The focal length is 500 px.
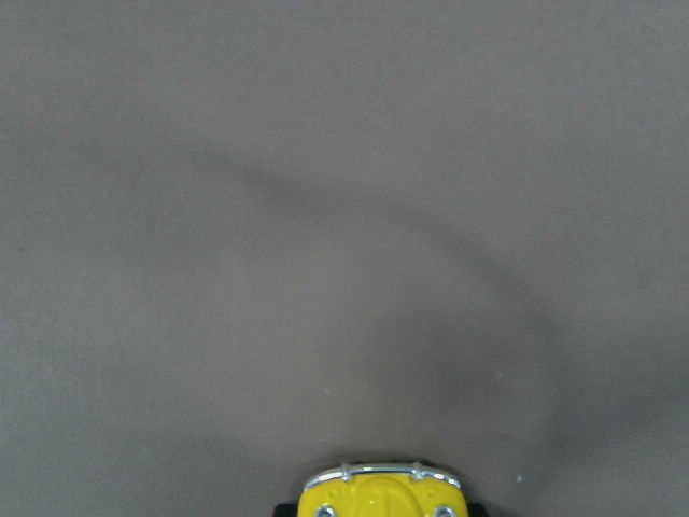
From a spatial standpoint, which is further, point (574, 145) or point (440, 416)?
point (440, 416)

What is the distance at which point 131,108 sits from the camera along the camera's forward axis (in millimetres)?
118

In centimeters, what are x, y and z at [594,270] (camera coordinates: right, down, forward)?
(6.8, 0.3, 13.5)

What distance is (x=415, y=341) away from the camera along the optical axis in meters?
0.14

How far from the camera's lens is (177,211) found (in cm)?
12.8

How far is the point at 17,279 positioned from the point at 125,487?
2.95 inches

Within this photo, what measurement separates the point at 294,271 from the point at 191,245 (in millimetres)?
28

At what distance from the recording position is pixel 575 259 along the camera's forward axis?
0.439 feet

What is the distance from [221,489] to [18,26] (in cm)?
14.0

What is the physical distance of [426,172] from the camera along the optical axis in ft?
0.41

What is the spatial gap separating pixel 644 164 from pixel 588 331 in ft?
0.16

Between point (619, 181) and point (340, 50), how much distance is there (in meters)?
0.08

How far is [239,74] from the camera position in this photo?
0.12m

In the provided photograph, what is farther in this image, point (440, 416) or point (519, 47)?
point (440, 416)

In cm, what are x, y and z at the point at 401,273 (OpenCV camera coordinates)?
(1.5, 0.3, 13.5)

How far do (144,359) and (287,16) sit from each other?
0.325 feet

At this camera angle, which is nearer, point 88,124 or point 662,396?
point 88,124

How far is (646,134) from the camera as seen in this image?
12.2 centimetres

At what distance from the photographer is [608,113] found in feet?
0.40

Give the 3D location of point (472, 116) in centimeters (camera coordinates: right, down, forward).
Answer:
(3.1, -3.5, 12.0)

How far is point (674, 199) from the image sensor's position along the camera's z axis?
0.421 ft
